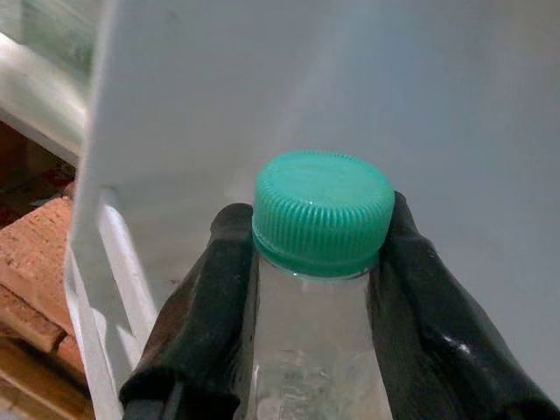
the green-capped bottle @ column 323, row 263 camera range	7 cm
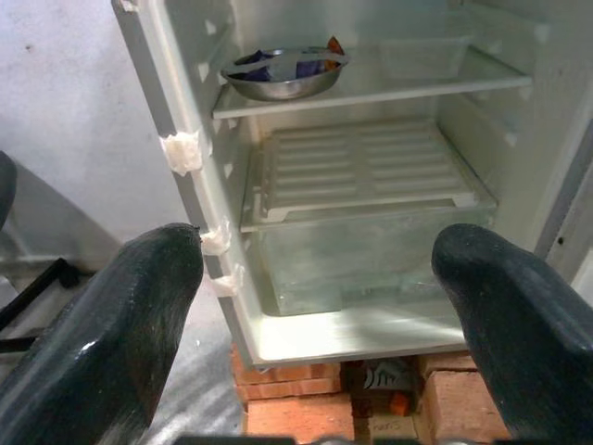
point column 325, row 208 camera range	54 cm
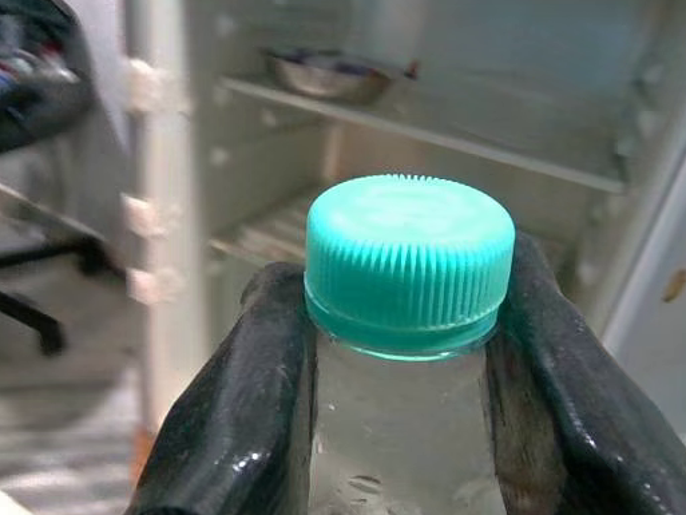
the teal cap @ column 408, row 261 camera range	6 cm
